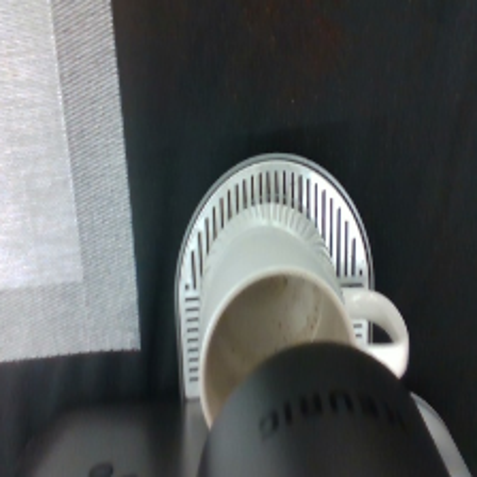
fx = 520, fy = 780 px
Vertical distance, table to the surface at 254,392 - 211 millimeters
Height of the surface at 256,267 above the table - 98 millimeters
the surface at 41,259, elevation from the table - 0 millimeters
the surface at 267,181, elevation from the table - 24 millimeters
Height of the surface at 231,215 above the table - 26 millimeters
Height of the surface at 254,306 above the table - 22 millimeters
